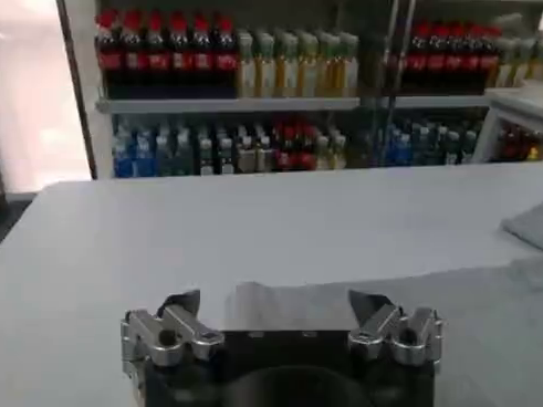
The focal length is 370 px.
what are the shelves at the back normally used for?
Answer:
storing and displaying things
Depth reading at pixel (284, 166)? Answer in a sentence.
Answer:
In this image, the depth of pixel (284, 166) is roughly 1380 millimeters.
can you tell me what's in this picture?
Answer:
a robot gripper is over a white table with grey fabric on it, and there are shelves of bottled drinks behind.
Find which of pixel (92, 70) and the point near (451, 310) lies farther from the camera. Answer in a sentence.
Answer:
Between pixel (92, 70) and the point near (451, 310), the one lying at greater depth is pixel (92, 70).
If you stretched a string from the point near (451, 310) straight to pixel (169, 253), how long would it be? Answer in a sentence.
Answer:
A string stretched from the point near (451, 310) to pixel (169, 253) would measure 273 millimeters.
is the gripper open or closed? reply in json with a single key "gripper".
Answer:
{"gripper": "open"}
